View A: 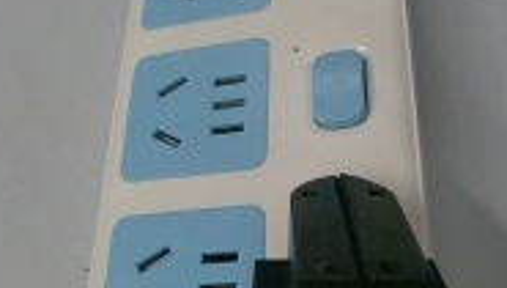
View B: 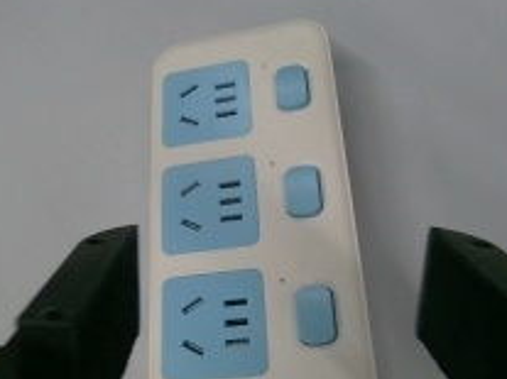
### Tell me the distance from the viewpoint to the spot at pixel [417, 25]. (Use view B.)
0.23 meters.

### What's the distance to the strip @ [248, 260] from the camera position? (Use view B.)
0.17 meters.

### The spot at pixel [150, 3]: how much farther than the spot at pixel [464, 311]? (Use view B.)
0.18 meters.

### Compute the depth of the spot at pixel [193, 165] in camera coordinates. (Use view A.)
0.13 meters.

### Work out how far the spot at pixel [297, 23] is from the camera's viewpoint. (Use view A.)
0.14 meters.

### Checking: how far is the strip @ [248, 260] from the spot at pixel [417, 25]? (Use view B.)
0.13 meters.

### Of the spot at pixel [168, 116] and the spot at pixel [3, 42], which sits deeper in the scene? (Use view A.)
The spot at pixel [3, 42].

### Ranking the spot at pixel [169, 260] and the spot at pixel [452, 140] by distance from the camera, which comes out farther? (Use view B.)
The spot at pixel [452, 140].

